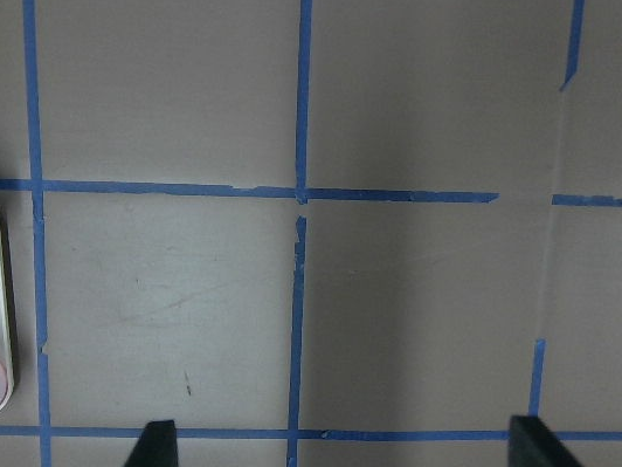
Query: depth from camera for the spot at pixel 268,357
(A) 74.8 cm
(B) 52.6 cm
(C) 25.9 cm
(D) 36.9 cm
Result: (B) 52.6 cm
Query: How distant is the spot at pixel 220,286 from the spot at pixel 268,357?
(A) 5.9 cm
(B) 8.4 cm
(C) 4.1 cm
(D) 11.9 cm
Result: (B) 8.4 cm
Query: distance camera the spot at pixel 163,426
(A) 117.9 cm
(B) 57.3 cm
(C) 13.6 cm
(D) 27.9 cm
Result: (C) 13.6 cm
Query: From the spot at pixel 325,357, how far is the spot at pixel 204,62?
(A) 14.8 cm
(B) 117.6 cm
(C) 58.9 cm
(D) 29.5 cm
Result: (D) 29.5 cm
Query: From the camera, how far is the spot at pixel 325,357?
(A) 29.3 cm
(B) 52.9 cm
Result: (B) 52.9 cm
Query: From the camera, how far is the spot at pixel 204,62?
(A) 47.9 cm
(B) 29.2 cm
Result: (A) 47.9 cm
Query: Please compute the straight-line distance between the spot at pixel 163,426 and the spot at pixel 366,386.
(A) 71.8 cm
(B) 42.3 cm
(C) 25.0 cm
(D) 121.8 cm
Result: (B) 42.3 cm
